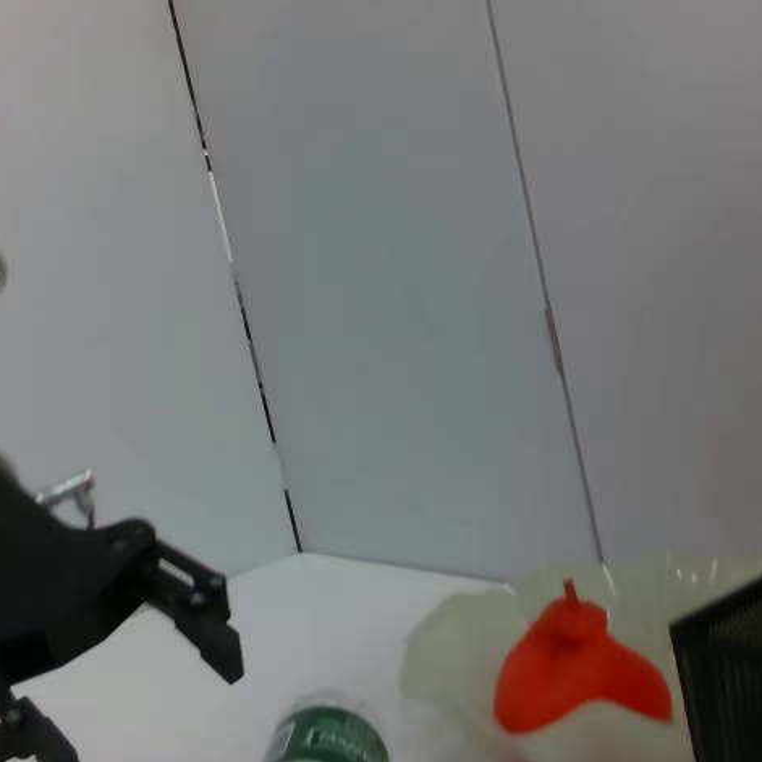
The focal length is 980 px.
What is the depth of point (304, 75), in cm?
83.5
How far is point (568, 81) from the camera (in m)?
0.618
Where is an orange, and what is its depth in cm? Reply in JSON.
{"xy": [579, 670], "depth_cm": 46.5}
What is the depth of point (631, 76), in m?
0.580
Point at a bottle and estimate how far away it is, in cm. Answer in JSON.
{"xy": [330, 743], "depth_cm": 43.1}
